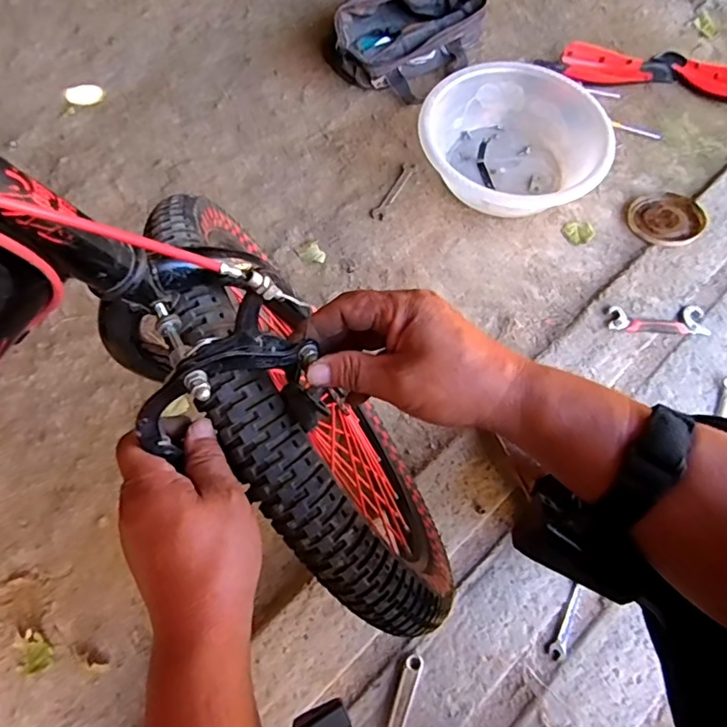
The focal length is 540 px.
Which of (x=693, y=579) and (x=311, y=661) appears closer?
(x=693, y=579)

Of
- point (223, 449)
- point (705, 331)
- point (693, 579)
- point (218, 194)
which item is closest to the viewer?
point (693, 579)

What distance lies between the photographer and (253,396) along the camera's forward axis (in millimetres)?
357

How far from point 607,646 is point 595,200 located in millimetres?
761

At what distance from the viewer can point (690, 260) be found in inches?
37.11

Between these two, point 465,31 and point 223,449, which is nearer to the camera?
point 223,449

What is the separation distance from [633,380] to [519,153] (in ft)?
1.592

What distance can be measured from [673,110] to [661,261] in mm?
424

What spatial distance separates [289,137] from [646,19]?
2.912ft

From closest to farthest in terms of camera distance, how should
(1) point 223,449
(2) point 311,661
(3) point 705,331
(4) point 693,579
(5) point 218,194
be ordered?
(4) point 693,579, (1) point 223,449, (2) point 311,661, (3) point 705,331, (5) point 218,194

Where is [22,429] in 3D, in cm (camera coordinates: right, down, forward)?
(-51.4, 9.9, 82.3)

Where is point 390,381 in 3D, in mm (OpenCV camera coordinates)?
(15, 10, 311)

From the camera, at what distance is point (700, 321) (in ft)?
2.944

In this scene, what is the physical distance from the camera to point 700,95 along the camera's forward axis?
3.692ft

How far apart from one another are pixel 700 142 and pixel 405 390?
3.717 feet

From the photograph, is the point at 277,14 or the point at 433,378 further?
the point at 277,14

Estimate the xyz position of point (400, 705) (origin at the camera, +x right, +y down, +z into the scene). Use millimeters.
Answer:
(46, 427, 692)

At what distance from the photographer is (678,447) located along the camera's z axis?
0.277m

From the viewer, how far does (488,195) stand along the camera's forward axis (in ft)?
3.245

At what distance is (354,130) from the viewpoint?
1087 mm

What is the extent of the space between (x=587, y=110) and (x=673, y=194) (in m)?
0.222

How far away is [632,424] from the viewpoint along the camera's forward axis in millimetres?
287

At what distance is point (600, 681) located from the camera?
70.7cm
